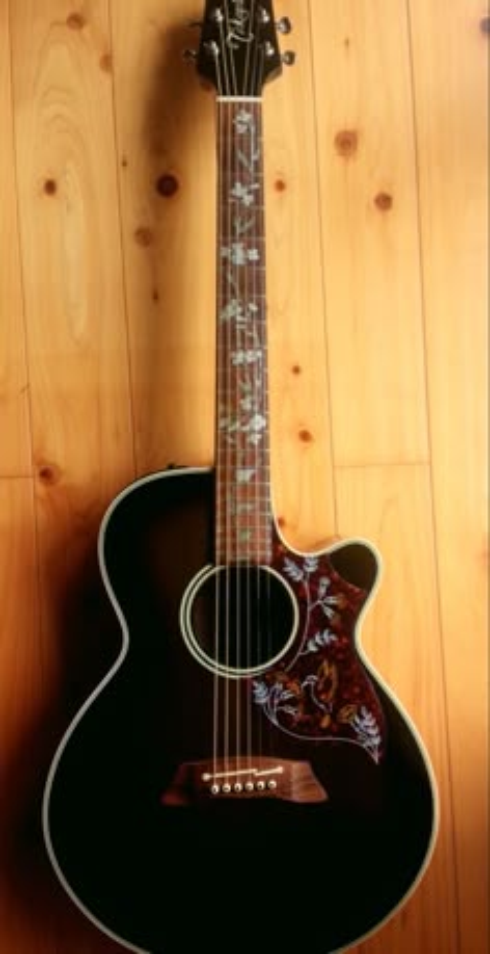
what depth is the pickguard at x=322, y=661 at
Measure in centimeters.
115.3 cm.
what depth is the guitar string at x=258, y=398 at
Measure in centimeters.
116.4 cm.
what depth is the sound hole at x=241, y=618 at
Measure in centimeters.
114.9 cm.
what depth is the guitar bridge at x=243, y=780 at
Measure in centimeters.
113.7 cm.
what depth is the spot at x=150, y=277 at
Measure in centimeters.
127.0 cm.
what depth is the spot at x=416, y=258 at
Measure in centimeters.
131.2 cm.
